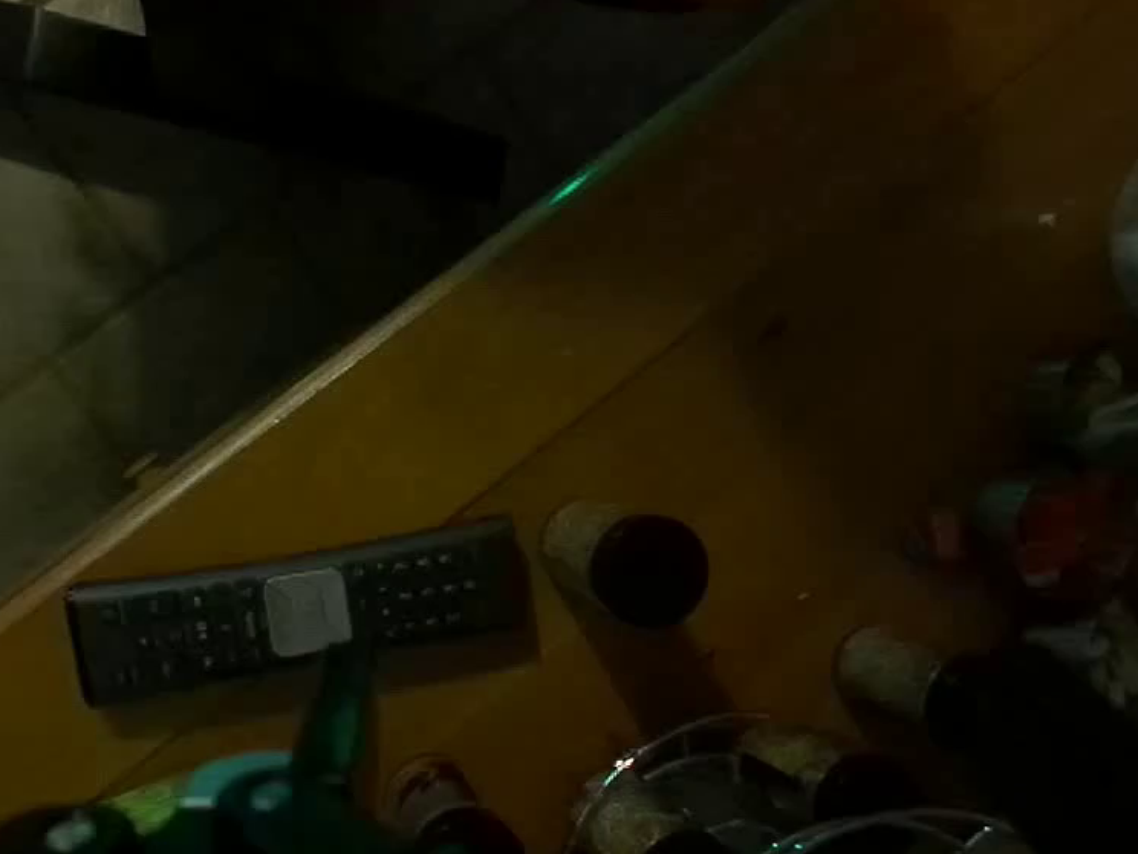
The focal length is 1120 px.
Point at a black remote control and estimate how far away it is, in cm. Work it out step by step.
Pixel: (167, 632)
Endpoints: (74, 648), (525, 573)
Size in the image = sqrt((525 - 74)^2 + (648 - 573)^2) = 457 px
Physical size: about 19.2 cm
Depth = focal length * physical size / size in the image = 1120 * 19.2 / 457 = 47.1 cm
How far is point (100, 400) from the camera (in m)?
1.33
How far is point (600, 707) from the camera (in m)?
0.54
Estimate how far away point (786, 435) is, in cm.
53.5
